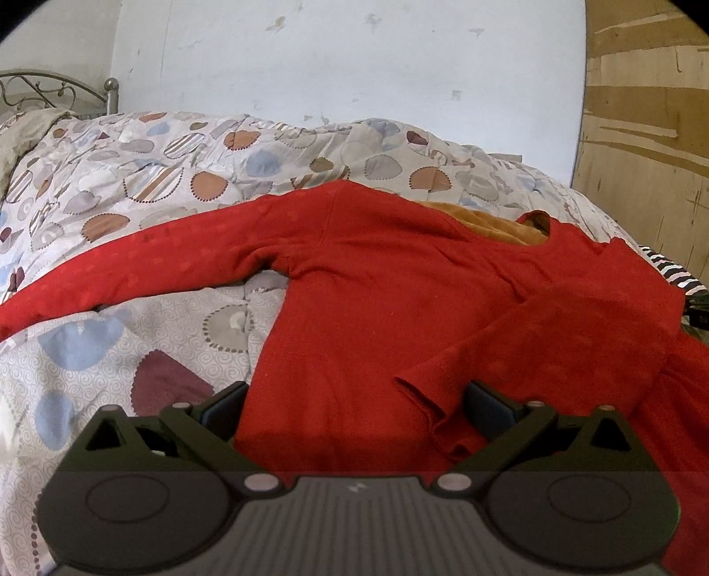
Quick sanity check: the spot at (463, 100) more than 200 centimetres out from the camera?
No.
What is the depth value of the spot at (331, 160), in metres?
About 0.467 metres from the camera.
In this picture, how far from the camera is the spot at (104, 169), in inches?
Depth: 13.4 inches.
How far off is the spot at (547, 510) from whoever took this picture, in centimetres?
Looks like 4.4 centimetres.
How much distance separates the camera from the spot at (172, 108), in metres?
Approximately 1.182 metres.
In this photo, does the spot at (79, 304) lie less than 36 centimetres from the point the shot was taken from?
Yes.
